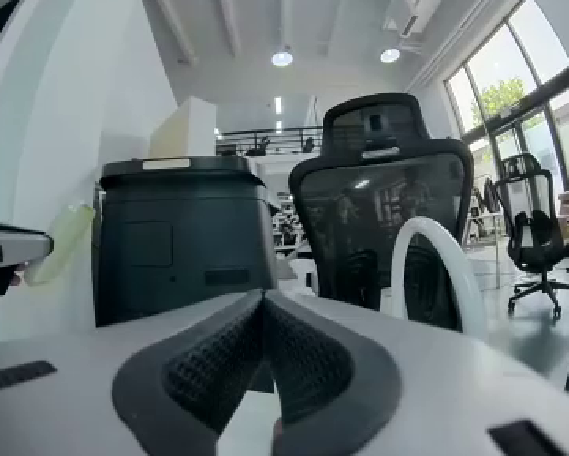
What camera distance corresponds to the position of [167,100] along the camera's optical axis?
2.813m

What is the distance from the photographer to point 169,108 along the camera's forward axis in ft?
9.465

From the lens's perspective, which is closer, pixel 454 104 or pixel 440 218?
pixel 440 218

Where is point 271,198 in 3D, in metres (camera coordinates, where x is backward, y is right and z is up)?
(-0.768, -0.040, 0.095)

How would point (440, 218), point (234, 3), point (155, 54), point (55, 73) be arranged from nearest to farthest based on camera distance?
point (55, 73), point (440, 218), point (155, 54), point (234, 3)

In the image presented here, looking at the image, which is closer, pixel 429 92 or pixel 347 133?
pixel 347 133

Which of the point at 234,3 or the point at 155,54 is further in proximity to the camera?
the point at 234,3

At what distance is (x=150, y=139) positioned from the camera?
225.1 centimetres

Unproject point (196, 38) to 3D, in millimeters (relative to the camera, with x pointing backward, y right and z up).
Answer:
(-4782, -2334, 4965)

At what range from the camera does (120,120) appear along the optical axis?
5.977 ft

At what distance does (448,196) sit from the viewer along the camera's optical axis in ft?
1.927

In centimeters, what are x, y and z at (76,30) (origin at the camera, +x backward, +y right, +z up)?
(-34.0, -53.8, 47.7)

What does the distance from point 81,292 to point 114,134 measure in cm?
192.9

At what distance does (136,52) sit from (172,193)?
8.337 ft

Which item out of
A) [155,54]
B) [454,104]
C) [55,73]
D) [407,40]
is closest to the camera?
[55,73]

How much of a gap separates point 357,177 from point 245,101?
21.575 ft

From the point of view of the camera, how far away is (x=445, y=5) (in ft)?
10.942

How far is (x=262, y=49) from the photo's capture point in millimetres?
5605

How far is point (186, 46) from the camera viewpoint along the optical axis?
4849 mm

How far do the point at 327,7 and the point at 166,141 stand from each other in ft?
17.731

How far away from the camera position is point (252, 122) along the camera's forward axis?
21.055 ft

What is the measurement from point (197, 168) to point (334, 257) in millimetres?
475

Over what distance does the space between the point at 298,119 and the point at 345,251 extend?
6583 mm
